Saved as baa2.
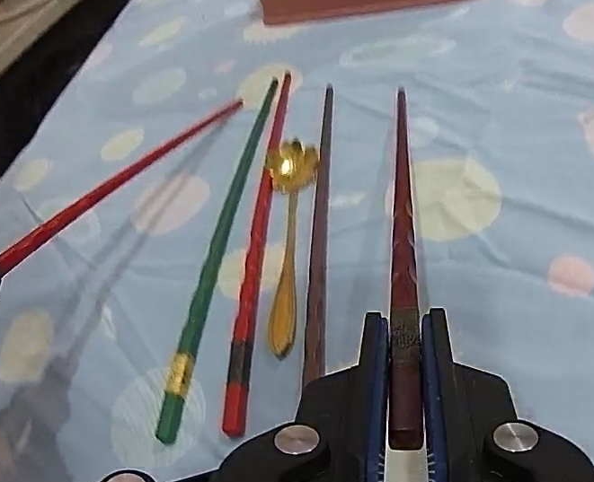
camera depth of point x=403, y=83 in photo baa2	31.0 cm.
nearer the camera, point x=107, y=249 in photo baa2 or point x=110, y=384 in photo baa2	Point x=110, y=384 in photo baa2.
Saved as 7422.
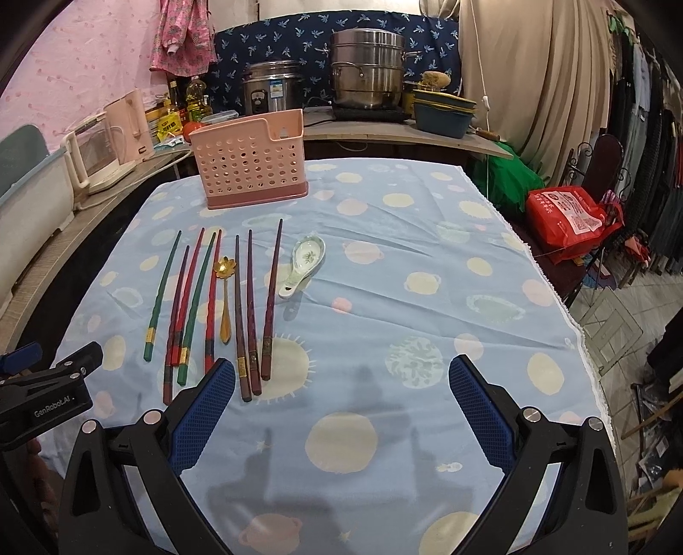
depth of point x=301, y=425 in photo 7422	17.7 cm.
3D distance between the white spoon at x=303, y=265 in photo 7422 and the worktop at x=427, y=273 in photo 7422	14.2 cm.
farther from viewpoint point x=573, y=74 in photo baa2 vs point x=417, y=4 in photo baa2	Point x=417, y=4 in photo baa2.
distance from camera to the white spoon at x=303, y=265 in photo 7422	30.1 cm.
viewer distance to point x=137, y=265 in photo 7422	31.6 cm.
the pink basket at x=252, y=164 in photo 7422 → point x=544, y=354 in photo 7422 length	47.1 cm.
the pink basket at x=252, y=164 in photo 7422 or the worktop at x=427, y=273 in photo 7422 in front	The worktop.
